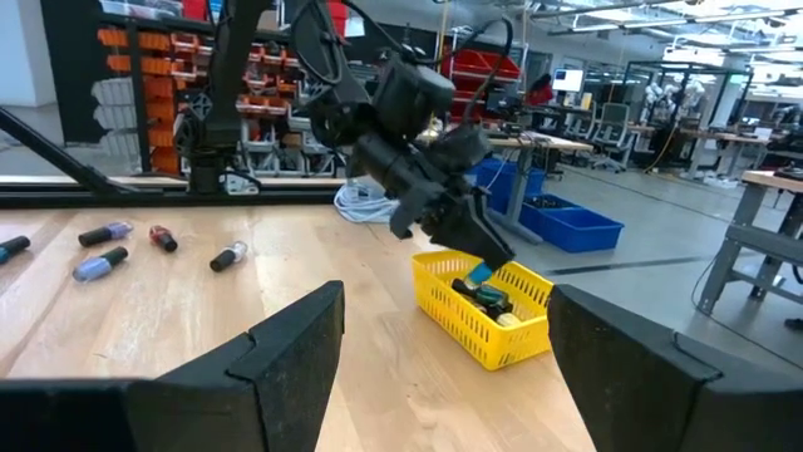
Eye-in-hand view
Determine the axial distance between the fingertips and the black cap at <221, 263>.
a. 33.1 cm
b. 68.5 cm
a. 33.1 cm

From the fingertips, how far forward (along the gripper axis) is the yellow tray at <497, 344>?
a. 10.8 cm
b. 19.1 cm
b. 19.1 cm

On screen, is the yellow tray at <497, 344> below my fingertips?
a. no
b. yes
b. yes

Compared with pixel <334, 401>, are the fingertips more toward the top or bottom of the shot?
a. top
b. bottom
a. top

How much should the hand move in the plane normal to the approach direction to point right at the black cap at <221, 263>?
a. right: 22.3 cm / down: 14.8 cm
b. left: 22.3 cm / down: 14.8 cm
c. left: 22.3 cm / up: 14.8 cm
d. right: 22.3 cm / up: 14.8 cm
b. left: 22.3 cm / down: 14.8 cm

